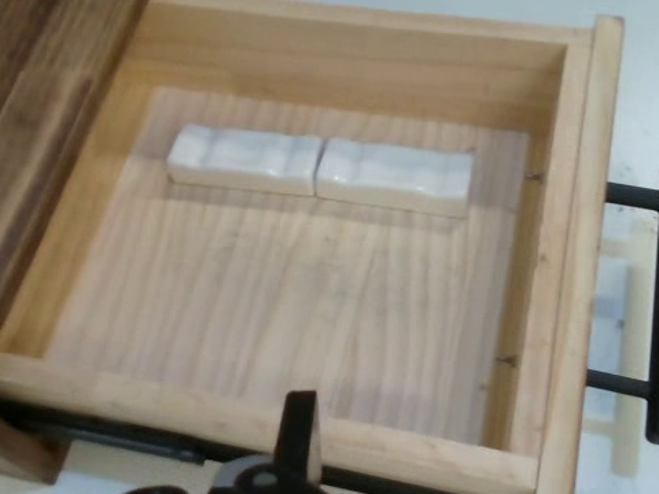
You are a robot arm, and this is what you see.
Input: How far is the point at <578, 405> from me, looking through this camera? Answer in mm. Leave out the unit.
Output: 401
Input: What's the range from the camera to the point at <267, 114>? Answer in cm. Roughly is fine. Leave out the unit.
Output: 63
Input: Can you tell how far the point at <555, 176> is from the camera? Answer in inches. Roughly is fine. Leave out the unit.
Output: 18
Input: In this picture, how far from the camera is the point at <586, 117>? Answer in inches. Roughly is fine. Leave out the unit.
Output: 19
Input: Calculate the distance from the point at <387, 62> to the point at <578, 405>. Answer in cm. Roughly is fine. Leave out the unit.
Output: 27
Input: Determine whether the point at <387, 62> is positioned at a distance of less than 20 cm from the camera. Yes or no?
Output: no
